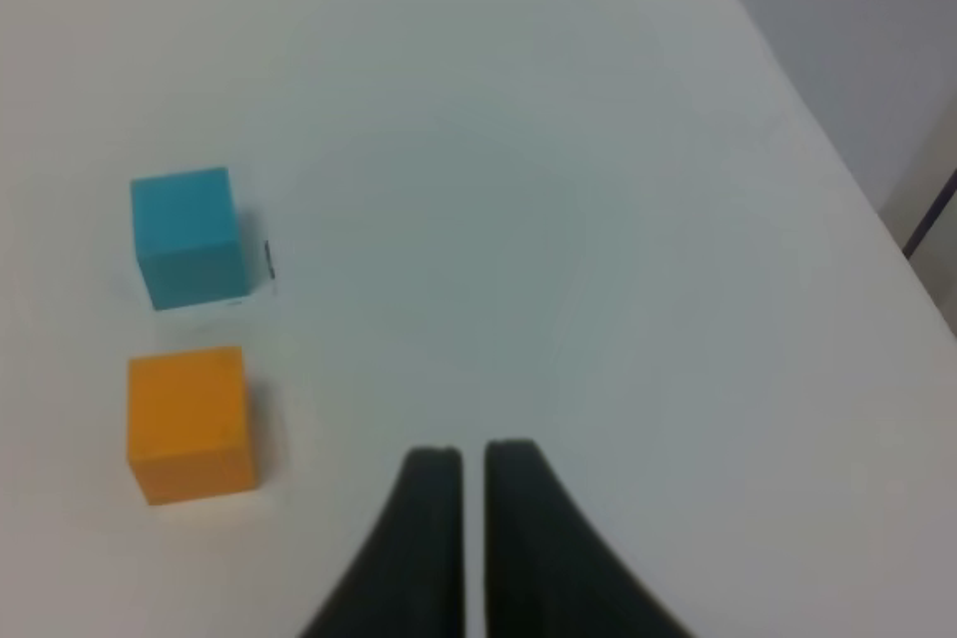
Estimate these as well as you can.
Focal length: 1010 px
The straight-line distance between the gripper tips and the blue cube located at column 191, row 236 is 30.0 centimeters.
